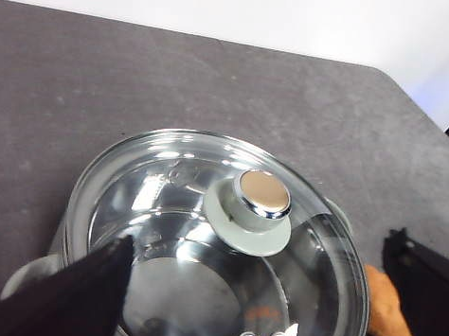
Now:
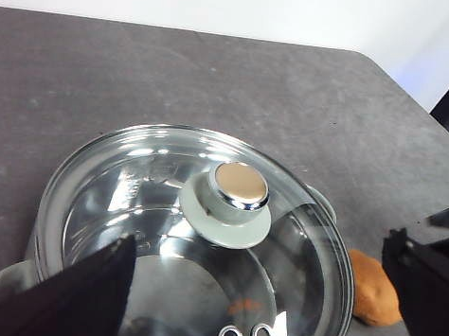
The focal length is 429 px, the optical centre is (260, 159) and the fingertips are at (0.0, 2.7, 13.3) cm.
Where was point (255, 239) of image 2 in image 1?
[275, 248]
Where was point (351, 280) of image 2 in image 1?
[367, 294]
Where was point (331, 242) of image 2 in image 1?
[346, 254]
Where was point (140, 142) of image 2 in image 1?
[166, 145]
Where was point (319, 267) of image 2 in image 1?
[334, 279]
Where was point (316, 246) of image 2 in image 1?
[332, 258]
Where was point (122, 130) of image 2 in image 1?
[150, 132]
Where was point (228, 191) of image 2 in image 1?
[252, 198]
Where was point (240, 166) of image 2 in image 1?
[264, 175]
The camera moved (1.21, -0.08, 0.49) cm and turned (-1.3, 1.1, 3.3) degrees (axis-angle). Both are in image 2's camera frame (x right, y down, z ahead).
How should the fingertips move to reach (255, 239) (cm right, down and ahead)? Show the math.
Match in image 1: (275, 248)
Lens distortion: small
With the camera's turn undone = (275, 248) rotated by (1.3, -1.1, -3.3) degrees = (272, 237)
Parallax in x = 272 − 255 = 17 px
Pixels from centre = 272 − 260 = 12 px
Depth = (focal length × move right − pixels from centre × move ahead) ÷ parallax = (429 × 1.21 − 12 × 0.49) ÷ 17 = (519.09 − 5.88) ÷ 17 = 513.21 ÷ 17 = 30.2 cm
Right of the camera = (x − centre x) × depth ÷ focal length = (255 − 260) × 30.2 ÷ 429 = -0.4 cm
Down from the camera = (y − centre y) × depth ÷ focal length = (239 − 159) × 30.2 ÷ 429 = 5.6 cm
From the fingertips = (right, down, depth) − fingertips = (-0.4, 5.6, 30.2) − (0.0, 2.7, 13.3) = (-0.4, 2.9, 16.9) cm
Between the fingers? no
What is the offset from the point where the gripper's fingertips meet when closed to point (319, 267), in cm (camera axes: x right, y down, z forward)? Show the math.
Match in image 1: (334, 279)
Lens distortion: small
With the camera's turn undone = (334, 279) rotated by (1.3, -1.1, -3.3) degrees = (332, 264)
Parallax in x = 332 − 319 = 13 px
Pixels from centre = 332 − 260 = 72 px
Depth = (focal length × move right − pixels from centre × move ahead) ÷ parallax = (429 × 1.21 − 72 × 0.49) ÷ 13 = (519.09 − 35.28) ÷ 13 = 483.81 ÷ 13 = 37.2 cm
Right of the camera = (x − centre x) × depth ÷ focal length = (319 − 260) × 37.2 ÷ 429 = 5.1 cm
Down from the camera = (y − centre y) × depth ÷ focal length = (267 − 159) × 37.2 ÷ 429 = 9.4 cm
From the fingertips = (right, down, depth) − fingertips = (5.1, 9.4, 37.2) − (0.0, 2.7, 13.3) = (5.1, 6.7, 23.9) cm
Between the fingers? no
